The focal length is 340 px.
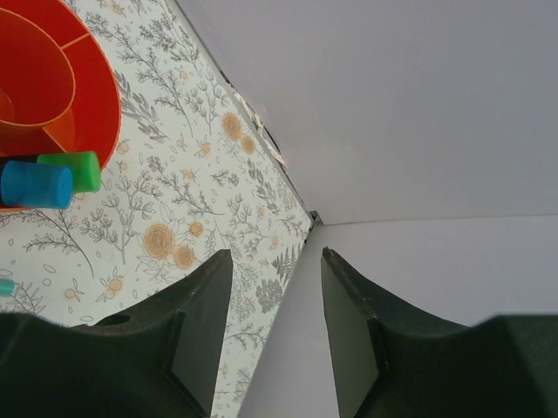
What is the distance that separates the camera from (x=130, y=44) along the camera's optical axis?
1.209ft

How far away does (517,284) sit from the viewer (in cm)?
45.8

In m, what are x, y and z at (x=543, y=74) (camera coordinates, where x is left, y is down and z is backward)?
(-0.290, -0.152, -0.372)

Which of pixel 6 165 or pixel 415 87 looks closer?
pixel 6 165

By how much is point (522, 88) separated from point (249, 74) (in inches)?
13.83

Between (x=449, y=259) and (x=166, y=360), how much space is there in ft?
1.780

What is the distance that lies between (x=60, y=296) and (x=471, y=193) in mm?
546

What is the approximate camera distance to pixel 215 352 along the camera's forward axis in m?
0.112

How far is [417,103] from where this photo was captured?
45.1cm

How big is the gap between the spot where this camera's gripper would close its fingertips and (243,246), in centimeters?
35.3

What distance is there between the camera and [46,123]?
195mm

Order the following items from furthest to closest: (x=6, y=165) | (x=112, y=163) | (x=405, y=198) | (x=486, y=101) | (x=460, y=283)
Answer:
(x=405, y=198)
(x=460, y=283)
(x=486, y=101)
(x=112, y=163)
(x=6, y=165)

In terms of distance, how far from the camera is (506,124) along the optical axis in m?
0.427

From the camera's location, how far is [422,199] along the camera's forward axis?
1.863ft

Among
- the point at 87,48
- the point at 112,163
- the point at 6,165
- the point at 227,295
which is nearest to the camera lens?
the point at 227,295

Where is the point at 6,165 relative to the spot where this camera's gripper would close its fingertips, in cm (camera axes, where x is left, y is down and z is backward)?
(15.4, -4.6, -4.4)

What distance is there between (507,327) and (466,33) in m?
0.435

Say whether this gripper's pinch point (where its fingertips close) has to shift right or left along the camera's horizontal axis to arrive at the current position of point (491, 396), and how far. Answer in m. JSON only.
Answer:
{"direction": "right", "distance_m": 0.024}

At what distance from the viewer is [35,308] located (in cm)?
28.2

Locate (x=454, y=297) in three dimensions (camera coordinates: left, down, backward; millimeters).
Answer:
(-249, 120, -484)

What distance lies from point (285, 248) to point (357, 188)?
0.544 feet

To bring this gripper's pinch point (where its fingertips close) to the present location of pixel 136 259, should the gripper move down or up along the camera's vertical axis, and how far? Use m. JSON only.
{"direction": "down", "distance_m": 0.031}

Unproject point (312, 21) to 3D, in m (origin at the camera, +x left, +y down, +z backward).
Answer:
(-0.041, -0.238, -0.422)

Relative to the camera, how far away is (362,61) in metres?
0.437

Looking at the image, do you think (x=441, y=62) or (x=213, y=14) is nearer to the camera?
(x=441, y=62)

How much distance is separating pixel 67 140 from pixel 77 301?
0.145m

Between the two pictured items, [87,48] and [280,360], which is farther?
[280,360]
